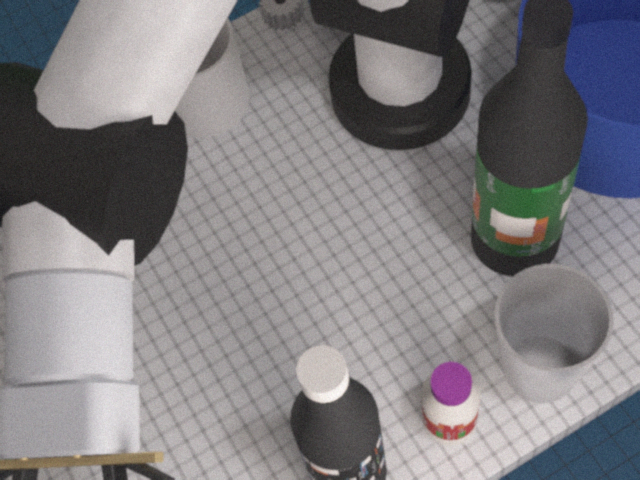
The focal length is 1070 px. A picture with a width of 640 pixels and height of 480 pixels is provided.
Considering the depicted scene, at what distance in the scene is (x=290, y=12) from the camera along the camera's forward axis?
3.377 feet

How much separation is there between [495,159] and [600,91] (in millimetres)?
266

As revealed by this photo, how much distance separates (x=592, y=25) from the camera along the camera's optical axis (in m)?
1.009

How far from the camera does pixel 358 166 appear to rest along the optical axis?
96.8cm

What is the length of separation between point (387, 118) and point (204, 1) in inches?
15.44

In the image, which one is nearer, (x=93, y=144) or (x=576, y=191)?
(x=93, y=144)

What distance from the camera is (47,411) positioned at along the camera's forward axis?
58.9 centimetres

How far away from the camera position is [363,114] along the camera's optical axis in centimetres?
95.1

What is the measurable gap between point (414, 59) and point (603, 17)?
0.225 metres

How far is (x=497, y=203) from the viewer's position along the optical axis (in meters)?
0.806

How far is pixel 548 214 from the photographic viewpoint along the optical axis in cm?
81.1

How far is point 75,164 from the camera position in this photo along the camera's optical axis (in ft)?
1.932

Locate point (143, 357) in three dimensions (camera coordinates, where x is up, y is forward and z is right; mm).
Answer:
(-99, 902, -149)

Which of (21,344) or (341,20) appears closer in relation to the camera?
(21,344)

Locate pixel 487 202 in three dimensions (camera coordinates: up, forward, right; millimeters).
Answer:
(29, 818, 128)

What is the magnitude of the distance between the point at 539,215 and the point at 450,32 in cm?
16.8

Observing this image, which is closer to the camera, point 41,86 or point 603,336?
point 41,86
